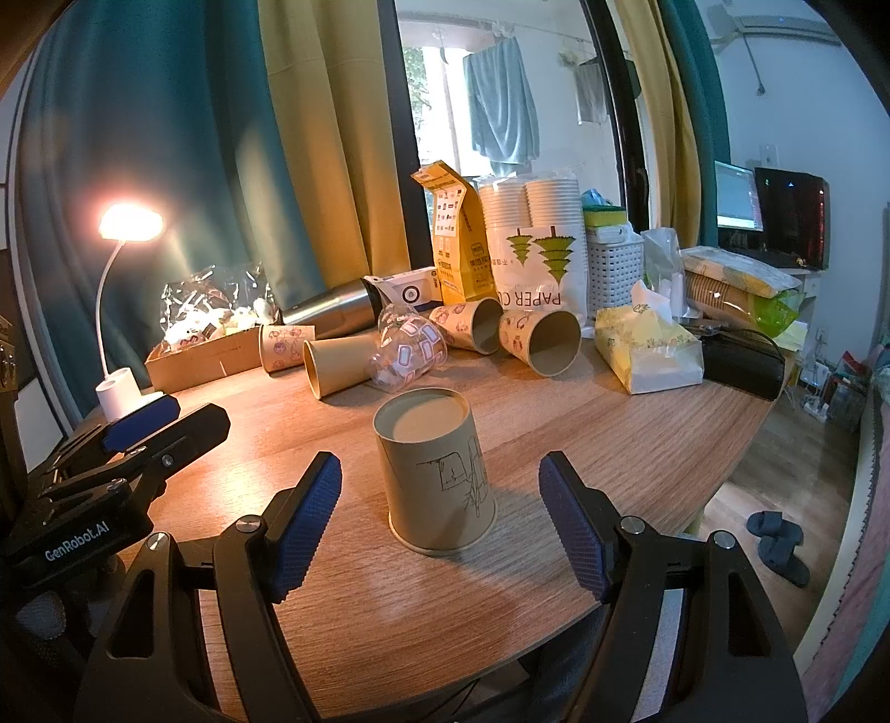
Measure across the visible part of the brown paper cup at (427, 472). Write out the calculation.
Physical size ≈ 5.5 cm
Endpoints: (384, 482), (482, 460)
Size in the image = √((482 − 384)² + (482 − 460)²) = 100 px
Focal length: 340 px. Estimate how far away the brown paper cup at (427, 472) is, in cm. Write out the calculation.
Distance from the camera = focal length × physical size ÷ size in the image = 340 × 5.5 ÷ 100 = 18.7 cm
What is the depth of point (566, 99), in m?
1.422
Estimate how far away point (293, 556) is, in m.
0.074
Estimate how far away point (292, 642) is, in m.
0.130
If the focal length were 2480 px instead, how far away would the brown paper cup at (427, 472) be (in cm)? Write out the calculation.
Distance from the camera = focal length × physical size ÷ size in the image = 2480 × 5.5 ÷ 100 = 136.4 cm
